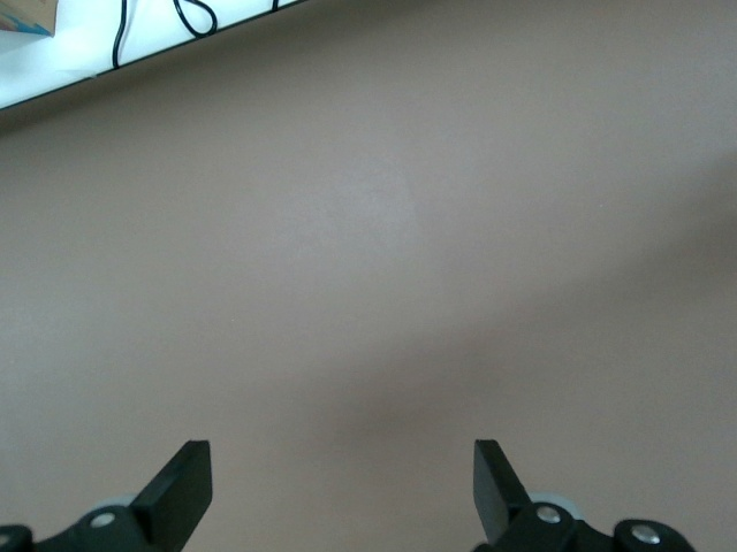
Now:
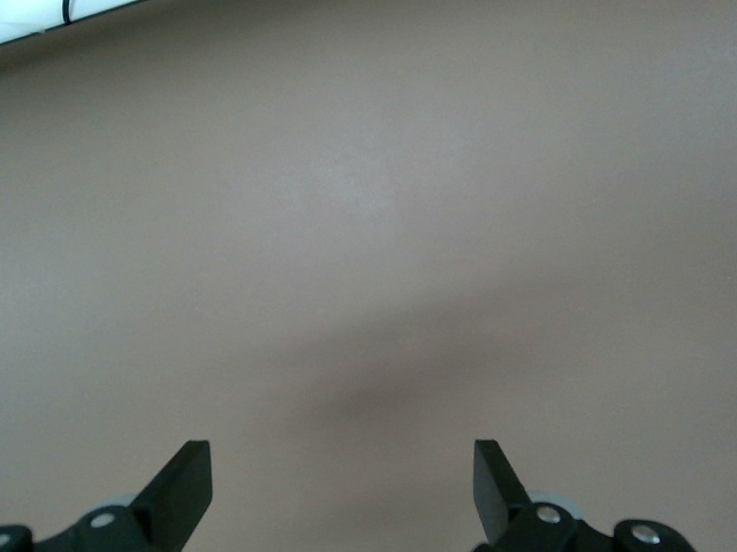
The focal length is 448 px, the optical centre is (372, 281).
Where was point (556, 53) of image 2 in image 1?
[558, 73]
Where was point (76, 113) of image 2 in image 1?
[122, 145]
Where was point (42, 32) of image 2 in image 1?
[92, 77]
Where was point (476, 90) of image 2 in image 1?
[485, 109]
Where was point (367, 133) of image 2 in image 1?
[388, 153]
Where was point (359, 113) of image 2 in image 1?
[379, 134]
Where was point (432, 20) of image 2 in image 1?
[442, 48]
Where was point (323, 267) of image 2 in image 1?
[350, 277]
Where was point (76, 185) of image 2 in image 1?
[122, 210]
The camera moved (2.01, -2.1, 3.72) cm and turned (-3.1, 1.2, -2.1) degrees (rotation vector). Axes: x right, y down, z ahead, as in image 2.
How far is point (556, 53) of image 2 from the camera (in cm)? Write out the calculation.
In image 1: (558, 73)
Lens distortion: small
With the camera's turn undone = (558, 73) rotated by (3.1, -1.2, 2.1) degrees = (560, 52)
Disparity in x = 560 - 556 = 4 px, too small to triangulate
Depth ~ 50.6 cm
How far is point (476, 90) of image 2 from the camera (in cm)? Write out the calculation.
In image 1: (485, 109)
Lens distortion: small
With the camera's turn undone = (485, 109) rotated by (3.1, -1.2, 2.1) degrees = (484, 86)
Disparity in x = 484 - 476 = 8 px, too small to triangulate
Depth ~ 51.2 cm
